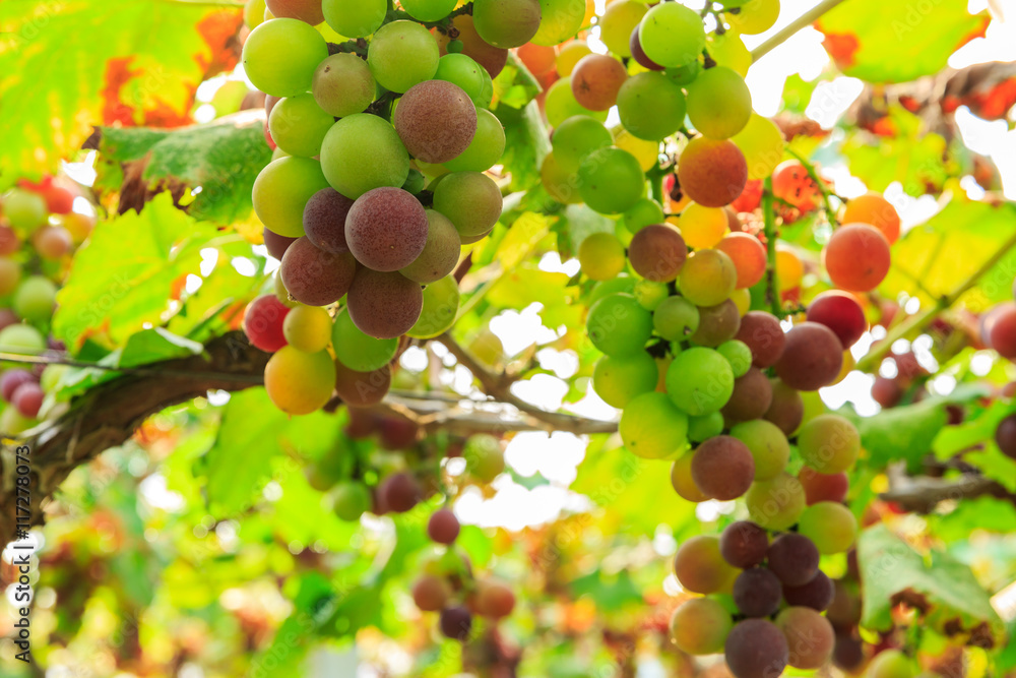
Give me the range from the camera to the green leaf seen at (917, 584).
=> 326 millimetres
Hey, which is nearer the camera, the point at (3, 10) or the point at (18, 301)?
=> the point at (3, 10)
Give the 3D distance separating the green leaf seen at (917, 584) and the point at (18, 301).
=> 372 millimetres
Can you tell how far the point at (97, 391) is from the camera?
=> 337 millimetres
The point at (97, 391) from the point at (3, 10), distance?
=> 126 millimetres
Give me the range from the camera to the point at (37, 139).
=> 311 millimetres
